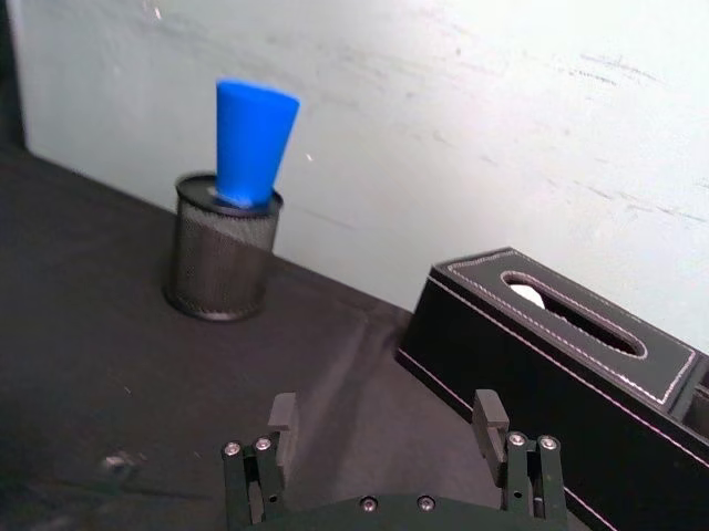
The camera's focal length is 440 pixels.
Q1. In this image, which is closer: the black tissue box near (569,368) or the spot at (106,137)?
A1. the black tissue box near (569,368)

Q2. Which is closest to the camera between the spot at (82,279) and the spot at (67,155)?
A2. the spot at (82,279)

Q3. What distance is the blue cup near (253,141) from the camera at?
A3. approximately 12.5 inches

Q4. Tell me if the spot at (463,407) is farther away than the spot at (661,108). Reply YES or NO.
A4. NO

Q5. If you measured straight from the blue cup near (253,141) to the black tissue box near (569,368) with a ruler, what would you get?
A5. approximately 10.4 inches

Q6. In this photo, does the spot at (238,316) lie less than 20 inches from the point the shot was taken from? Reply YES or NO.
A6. YES

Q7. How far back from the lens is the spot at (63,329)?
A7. approximately 11.9 inches

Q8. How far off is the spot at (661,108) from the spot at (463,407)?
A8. approximately 17.8 inches

